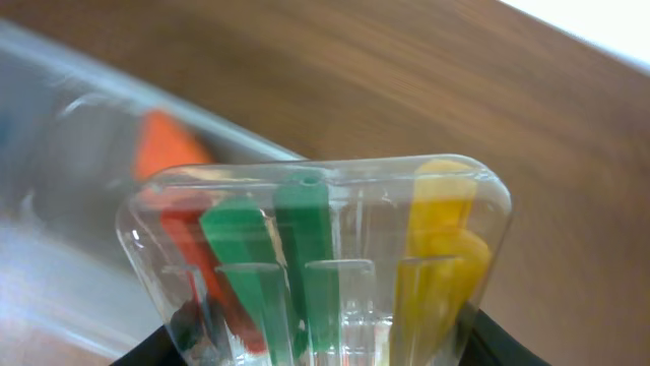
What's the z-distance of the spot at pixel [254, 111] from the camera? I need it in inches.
The spot at pixel [254, 111] is at a depth of 13.6 inches.
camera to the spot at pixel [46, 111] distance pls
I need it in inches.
Along the camera's viewing axis, the spot at pixel [46, 111] is 13.3 inches out.
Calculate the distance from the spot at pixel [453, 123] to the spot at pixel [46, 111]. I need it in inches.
The distance of the spot at pixel [453, 123] from the spot at pixel [46, 111] is about 16.8 inches.
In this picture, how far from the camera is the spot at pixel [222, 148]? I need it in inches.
The distance between the lens and the spot at pixel [222, 148] is 13.5 inches.
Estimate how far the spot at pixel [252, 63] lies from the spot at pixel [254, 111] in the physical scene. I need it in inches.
distance from the spot at pixel [254, 111] to the spot at pixel [252, 63] is roughly 2.0 inches
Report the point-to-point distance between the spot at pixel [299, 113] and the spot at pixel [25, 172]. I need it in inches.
A straight line from the spot at pixel [299, 113] to the spot at pixel [25, 172] would be 11.3 inches long.
